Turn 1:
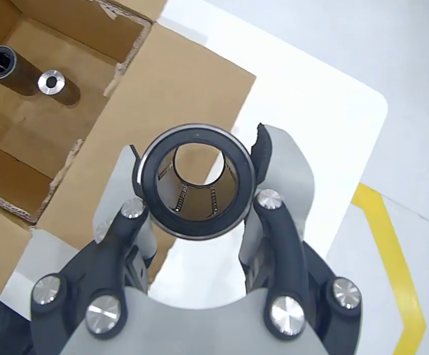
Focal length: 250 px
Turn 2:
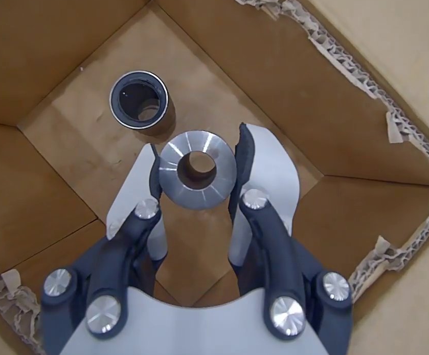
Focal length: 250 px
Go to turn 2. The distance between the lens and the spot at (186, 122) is 267 mm.
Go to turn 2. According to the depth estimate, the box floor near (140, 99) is 231 mm from the camera.
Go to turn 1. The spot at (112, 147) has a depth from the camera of 225 mm.
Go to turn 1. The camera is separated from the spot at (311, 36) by 1063 mm.
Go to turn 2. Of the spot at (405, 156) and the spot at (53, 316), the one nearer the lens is the spot at (53, 316).
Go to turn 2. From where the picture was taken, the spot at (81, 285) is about 74 mm away.
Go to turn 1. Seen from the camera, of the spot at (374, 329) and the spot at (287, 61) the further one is the spot at (374, 329).
